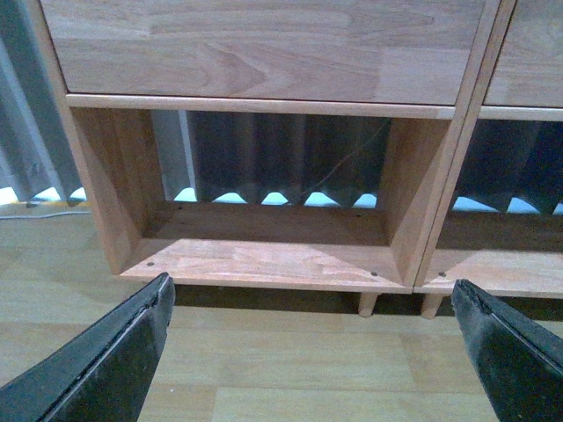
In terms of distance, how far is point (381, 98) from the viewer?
48.7 cm

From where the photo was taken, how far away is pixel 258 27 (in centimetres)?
44.3

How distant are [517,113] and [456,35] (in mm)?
144

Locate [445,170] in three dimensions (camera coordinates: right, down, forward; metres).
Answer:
(0.251, -0.070, 0.534)

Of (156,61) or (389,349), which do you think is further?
(389,349)

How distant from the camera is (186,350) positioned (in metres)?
0.686

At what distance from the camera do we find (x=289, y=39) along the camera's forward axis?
44.8cm

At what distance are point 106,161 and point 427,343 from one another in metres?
0.709

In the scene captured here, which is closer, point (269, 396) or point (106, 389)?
point (106, 389)

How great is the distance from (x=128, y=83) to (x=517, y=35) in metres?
0.512

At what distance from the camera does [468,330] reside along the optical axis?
0.309ft

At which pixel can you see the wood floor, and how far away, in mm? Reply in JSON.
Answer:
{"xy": [263, 378], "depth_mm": 647}

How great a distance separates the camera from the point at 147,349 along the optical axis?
0.280 ft

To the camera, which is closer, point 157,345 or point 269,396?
point 157,345

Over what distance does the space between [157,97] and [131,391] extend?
48.5cm

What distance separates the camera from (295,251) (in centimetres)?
77.5

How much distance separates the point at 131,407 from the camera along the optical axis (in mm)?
81

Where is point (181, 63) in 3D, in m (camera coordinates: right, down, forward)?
(-0.134, -0.206, 0.471)
